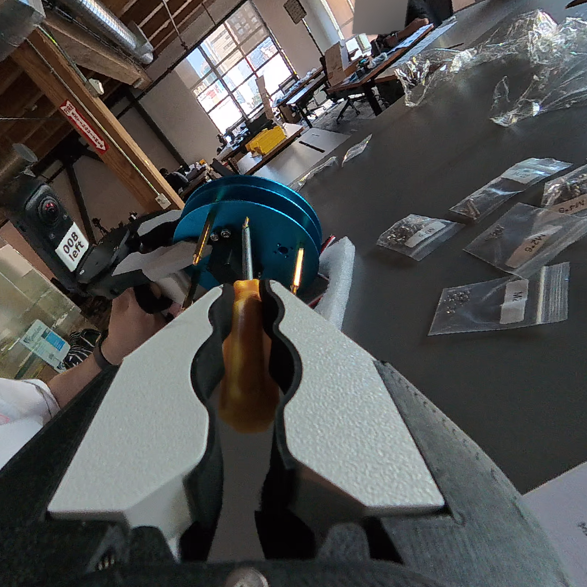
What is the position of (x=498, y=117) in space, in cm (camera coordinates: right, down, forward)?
(17.5, -15.2, 37.9)

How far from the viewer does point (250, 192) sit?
28.5cm

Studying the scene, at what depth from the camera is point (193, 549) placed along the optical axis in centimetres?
19.1

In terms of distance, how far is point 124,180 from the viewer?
3435mm

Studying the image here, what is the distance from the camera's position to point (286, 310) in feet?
0.377

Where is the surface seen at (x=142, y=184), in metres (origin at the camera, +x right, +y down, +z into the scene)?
(-1.376, -0.963, 3.455)

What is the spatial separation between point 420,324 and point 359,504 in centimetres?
18.6

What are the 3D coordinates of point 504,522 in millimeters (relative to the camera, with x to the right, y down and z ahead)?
(33, 36, 64)

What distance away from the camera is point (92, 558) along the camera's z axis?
0.170 feet

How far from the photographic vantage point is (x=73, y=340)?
111.02 inches

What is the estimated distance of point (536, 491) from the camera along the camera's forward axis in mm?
140

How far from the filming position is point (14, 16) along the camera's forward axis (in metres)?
2.248

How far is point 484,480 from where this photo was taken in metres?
0.070

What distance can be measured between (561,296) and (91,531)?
21.2 cm

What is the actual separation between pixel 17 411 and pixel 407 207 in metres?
0.406
